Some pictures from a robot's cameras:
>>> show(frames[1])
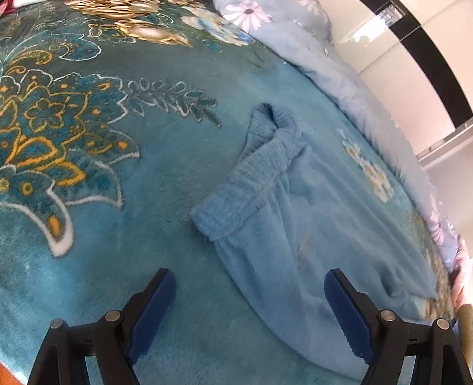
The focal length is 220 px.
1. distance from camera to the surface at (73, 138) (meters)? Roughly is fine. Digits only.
0.12
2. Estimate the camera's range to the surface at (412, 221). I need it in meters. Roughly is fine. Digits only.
0.47
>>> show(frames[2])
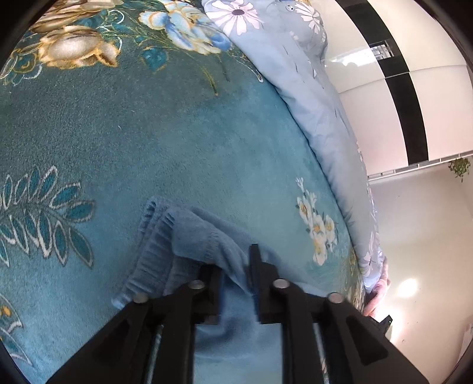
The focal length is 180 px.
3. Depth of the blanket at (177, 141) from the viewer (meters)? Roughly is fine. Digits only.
0.16
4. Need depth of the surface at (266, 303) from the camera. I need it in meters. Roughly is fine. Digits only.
0.07
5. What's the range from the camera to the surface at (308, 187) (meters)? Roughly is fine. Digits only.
0.35
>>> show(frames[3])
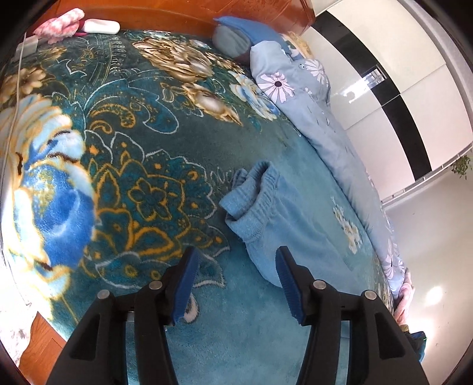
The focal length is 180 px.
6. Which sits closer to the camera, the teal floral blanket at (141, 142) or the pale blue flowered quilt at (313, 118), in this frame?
teal floral blanket
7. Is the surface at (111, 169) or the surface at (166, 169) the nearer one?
surface at (111, 169)
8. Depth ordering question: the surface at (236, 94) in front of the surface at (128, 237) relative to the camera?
no
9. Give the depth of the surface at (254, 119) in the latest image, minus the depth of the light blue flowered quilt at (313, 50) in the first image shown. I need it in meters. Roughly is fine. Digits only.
-0.13
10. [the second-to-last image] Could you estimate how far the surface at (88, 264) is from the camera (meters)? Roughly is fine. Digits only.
0.09
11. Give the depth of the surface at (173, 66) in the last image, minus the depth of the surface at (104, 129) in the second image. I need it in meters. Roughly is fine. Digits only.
0.16
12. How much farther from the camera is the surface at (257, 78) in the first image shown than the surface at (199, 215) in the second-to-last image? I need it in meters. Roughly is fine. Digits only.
0.16
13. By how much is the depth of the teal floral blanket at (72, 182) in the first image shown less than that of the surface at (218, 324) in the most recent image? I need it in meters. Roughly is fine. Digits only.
0.03
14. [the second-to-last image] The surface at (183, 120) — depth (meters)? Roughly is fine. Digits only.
0.17
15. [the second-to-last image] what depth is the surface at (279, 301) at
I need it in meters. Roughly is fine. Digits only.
0.07
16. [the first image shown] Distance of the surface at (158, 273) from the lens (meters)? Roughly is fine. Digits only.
0.10
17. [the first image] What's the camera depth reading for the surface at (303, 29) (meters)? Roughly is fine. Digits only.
0.56
